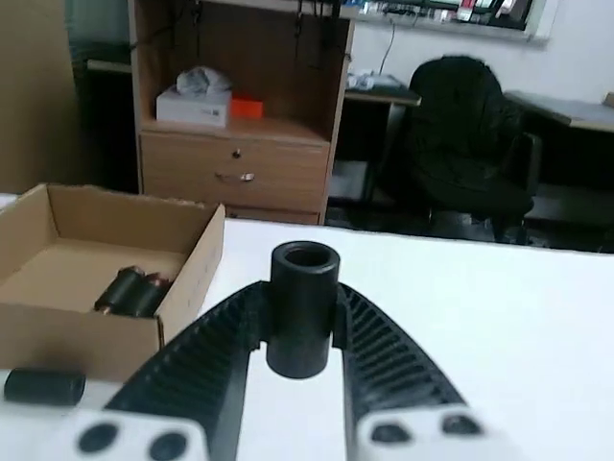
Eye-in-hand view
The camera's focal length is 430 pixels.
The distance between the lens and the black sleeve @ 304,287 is 4.8 inches.
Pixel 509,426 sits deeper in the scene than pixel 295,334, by 5.0 inches.
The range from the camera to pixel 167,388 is 3.4 inches.
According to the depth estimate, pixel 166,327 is 10.0 inches from the camera.
